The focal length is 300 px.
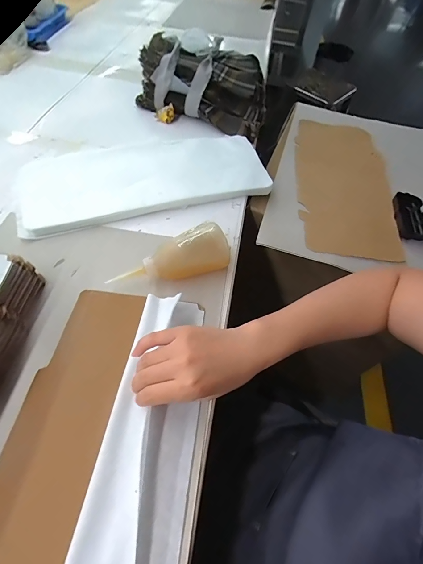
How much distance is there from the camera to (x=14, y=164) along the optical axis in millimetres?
539

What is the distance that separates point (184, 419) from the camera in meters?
0.329

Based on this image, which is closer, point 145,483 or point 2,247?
point 145,483

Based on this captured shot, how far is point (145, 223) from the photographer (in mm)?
488

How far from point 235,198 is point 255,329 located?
0.933 ft

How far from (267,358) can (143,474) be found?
16.9 cm

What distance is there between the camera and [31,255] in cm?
43.4

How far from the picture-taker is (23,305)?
0.375m

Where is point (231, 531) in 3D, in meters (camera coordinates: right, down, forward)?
(0.024, 0.293, 0.349)

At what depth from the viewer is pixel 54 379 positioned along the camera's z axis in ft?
1.159

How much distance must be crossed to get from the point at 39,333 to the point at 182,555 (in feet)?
0.936

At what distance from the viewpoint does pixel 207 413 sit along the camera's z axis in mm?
332

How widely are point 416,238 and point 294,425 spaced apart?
387 millimetres

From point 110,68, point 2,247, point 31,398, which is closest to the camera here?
point 31,398

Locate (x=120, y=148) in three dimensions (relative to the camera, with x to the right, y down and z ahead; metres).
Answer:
(-0.177, -0.260, 0.580)

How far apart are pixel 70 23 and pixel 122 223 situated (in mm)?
918

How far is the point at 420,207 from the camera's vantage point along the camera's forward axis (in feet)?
1.872

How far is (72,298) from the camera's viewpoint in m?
0.411

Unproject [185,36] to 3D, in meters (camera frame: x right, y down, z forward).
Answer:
(-0.056, -0.533, 0.645)

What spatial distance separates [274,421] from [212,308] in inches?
8.67

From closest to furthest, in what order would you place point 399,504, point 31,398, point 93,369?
point 399,504 < point 31,398 < point 93,369

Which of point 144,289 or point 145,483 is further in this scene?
point 144,289

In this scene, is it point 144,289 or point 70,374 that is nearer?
point 70,374
